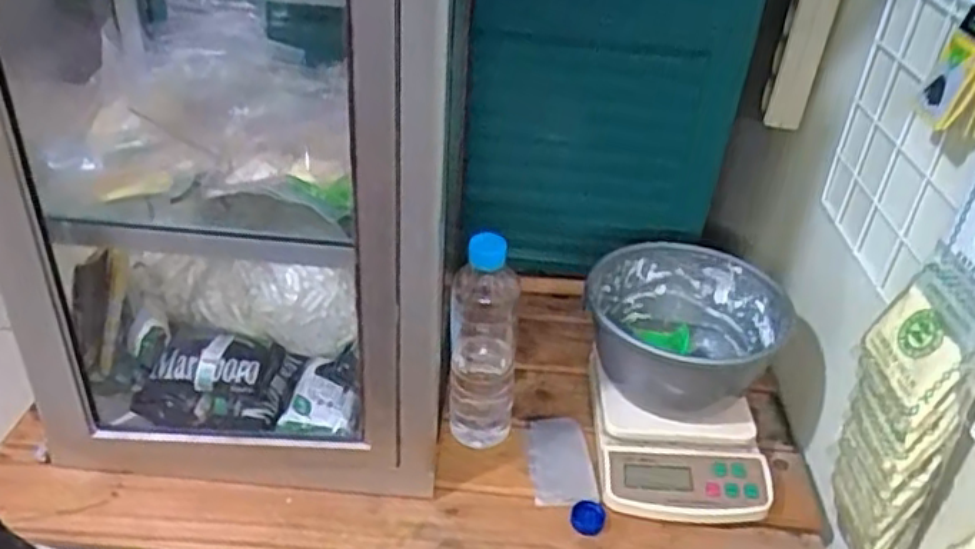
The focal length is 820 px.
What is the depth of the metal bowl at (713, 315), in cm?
83.0
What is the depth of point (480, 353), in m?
0.743
